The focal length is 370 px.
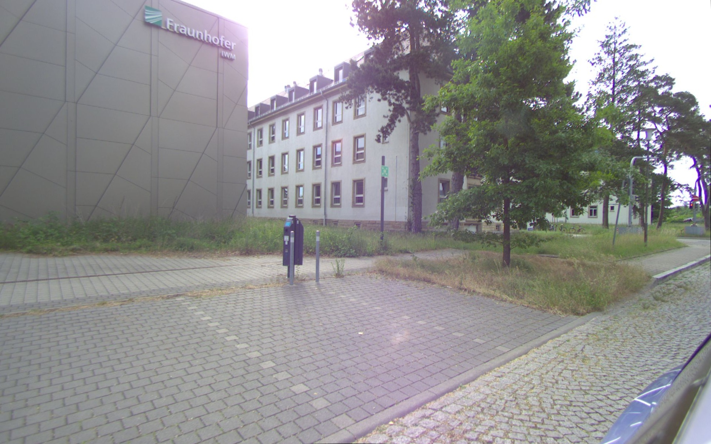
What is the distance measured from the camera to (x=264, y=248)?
12.2 m

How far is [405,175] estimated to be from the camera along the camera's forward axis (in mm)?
25680

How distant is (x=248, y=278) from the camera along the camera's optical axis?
8.05 metres

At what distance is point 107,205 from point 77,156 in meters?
1.97

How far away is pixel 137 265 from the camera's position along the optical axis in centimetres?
917

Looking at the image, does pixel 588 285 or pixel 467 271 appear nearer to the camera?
pixel 588 285

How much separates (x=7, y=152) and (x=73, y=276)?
26.6 ft

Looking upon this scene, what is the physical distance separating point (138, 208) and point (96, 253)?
4.50m

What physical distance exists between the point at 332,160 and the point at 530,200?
2489cm

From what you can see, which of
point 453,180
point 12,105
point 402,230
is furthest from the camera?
point 402,230

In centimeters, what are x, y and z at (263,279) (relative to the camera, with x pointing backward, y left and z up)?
(-808, 193, -130)

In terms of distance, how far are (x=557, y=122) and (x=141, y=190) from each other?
15.0 metres

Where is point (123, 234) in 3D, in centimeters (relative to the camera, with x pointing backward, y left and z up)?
(-1178, 728, -52)

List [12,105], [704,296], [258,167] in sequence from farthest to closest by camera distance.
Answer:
[258,167] > [12,105] > [704,296]

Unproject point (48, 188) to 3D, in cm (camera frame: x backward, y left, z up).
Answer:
(-1307, 1076, 99)

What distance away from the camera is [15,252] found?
33.7 ft

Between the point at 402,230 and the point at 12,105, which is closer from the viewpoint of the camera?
the point at 12,105

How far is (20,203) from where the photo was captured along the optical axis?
496 inches

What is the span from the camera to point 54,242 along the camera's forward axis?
1077 centimetres

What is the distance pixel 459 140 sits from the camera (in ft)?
31.7

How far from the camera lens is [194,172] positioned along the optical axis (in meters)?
16.3

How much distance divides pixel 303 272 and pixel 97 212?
9932 millimetres

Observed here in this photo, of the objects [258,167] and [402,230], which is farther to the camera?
[258,167]
